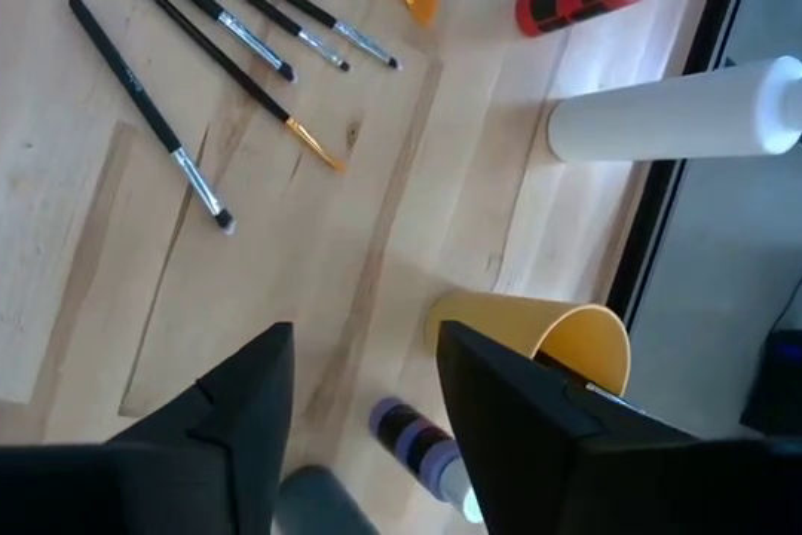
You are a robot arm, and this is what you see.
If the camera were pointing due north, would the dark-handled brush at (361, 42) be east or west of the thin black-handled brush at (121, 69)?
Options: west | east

east

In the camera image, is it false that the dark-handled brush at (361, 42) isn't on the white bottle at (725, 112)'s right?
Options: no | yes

no

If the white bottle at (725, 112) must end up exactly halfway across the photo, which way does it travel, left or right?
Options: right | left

left

